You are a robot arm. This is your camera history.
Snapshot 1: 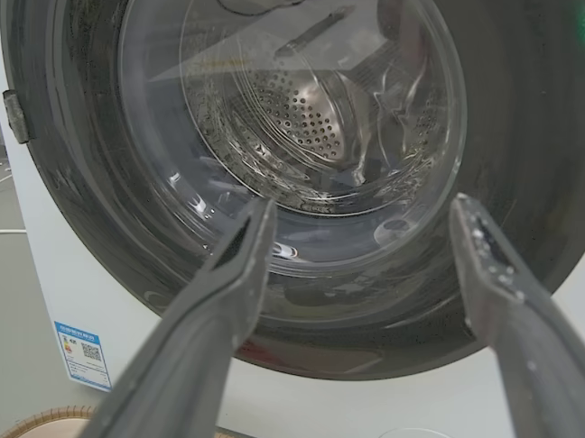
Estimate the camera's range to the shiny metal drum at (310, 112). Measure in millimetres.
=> 407 mm
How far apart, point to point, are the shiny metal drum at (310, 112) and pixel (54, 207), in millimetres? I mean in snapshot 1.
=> 305 mm
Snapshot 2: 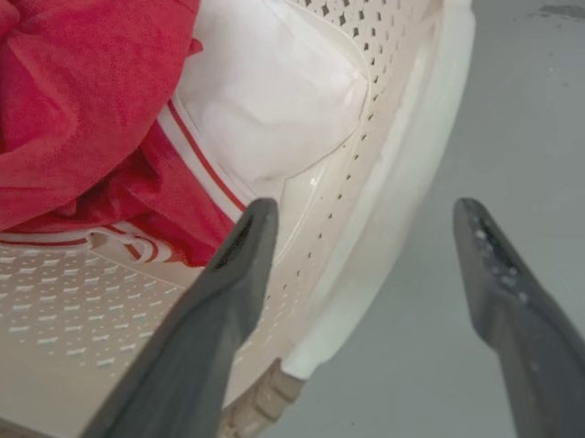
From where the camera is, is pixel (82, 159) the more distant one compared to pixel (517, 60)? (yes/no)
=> No
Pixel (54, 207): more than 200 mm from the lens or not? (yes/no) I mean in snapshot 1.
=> Yes
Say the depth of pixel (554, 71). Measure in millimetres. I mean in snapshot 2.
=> 271 mm
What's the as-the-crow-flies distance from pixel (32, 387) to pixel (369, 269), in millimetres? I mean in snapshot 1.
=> 605 mm
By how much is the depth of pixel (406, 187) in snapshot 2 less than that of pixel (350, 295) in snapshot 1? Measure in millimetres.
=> 277 mm
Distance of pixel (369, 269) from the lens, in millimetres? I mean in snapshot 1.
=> 397 mm
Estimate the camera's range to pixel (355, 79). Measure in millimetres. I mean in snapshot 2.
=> 279 mm
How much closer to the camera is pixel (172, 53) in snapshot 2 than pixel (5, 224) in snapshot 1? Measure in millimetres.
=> 876 mm
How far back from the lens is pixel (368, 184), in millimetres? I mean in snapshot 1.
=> 414 mm
